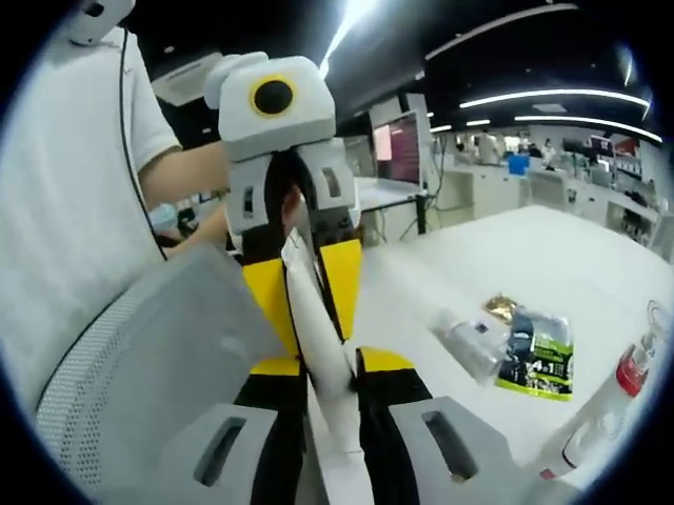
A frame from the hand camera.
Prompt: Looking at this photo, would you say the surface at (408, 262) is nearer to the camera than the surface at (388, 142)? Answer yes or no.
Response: Yes.

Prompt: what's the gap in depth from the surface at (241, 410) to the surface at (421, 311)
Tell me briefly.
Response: 28.2 centimetres.

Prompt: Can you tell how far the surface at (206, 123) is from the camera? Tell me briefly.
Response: It's roughly 345.8 centimetres from the lens.

